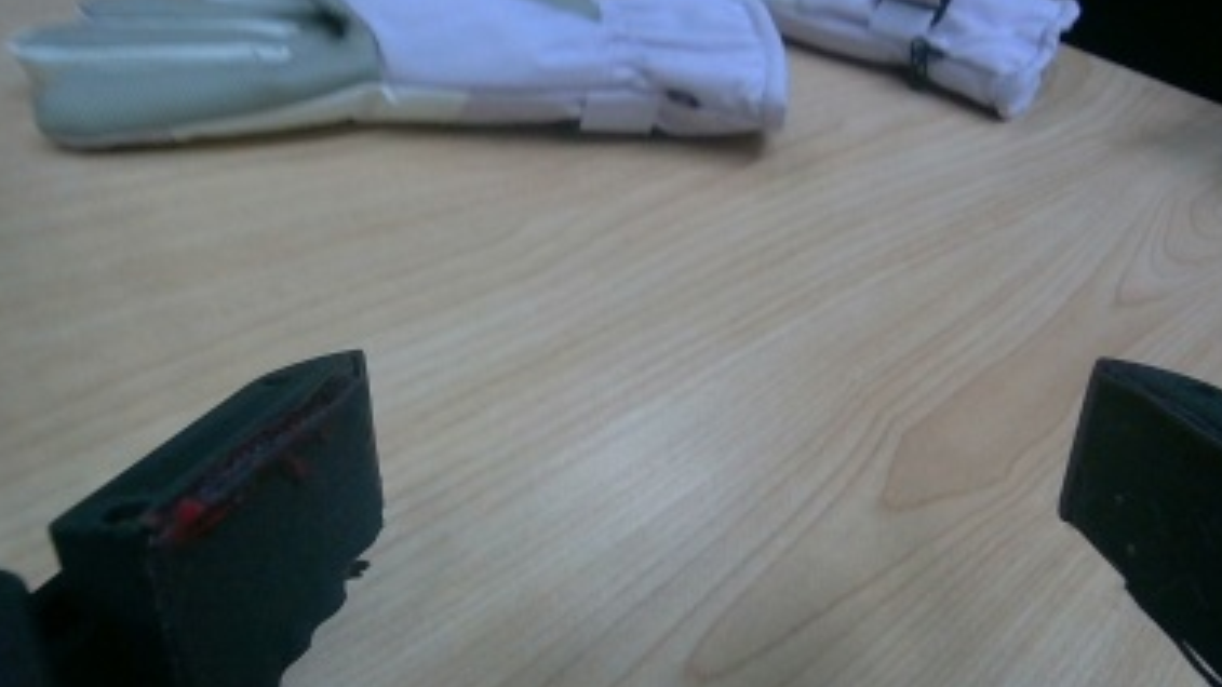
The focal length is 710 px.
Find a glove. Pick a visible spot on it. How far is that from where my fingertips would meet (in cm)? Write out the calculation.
Where the fingertips would meet: pixel (715, 403), depth ≈ 11.4 cm
Glove: pixel (341, 43), depth ≈ 23.2 cm
Ahead = object depth − fingertip depth = 23.2 − 11.4 = 11.8 cm
Right of the fingertips ≈ -11.4 cm
Down from the fingertips ≈ -11.2 cm
Straight-line distance = √(ahead² + right² + down²) = √(11.8² + (-11.4)² + (-11.2)²) = 19.9 cm
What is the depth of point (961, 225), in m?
0.25
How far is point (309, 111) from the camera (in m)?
0.23
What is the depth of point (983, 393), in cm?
18.4
